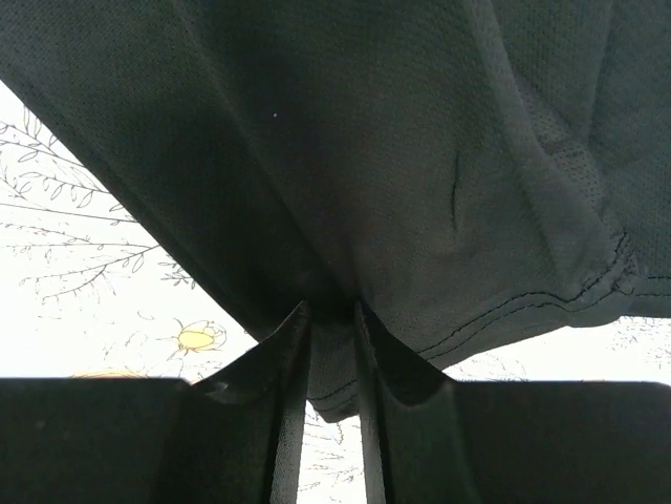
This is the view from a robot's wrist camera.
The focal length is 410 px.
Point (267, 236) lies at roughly 130 mm from the camera.
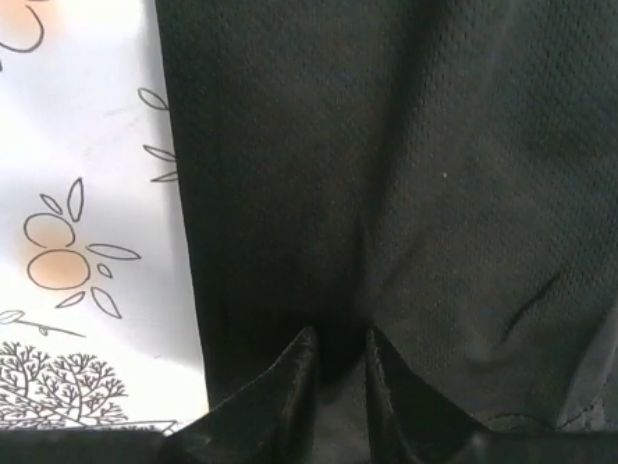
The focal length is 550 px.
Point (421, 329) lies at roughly 148 mm from the camera.
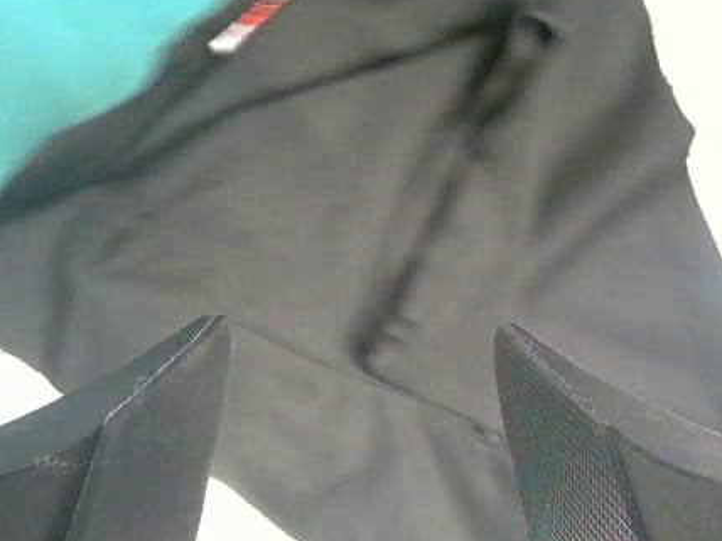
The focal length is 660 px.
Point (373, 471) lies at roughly 279 mm from the camera.
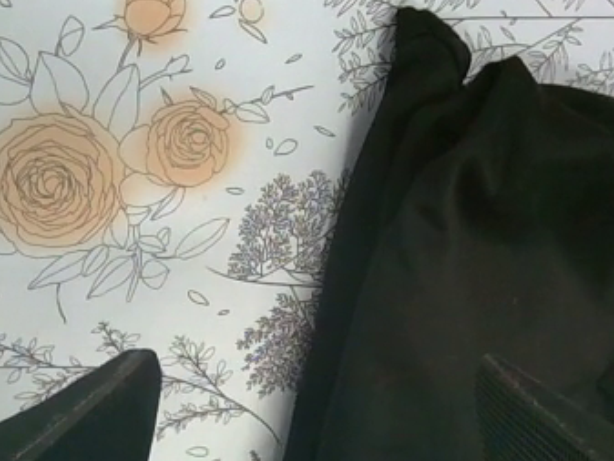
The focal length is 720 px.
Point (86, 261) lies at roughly 212 mm from the camera.
